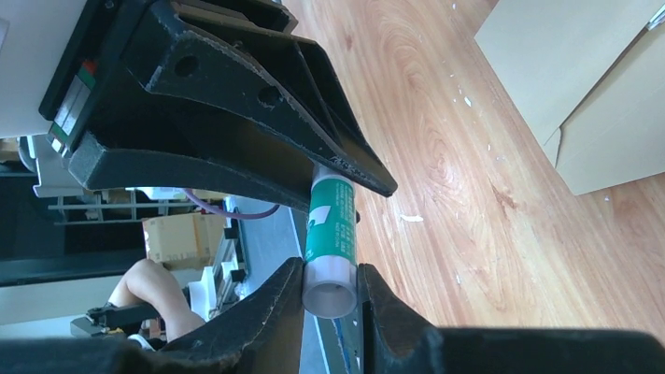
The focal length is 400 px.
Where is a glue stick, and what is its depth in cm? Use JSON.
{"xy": [330, 251], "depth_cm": 13.6}
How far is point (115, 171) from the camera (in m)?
0.135
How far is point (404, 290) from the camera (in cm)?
35.3
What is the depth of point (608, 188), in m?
0.194
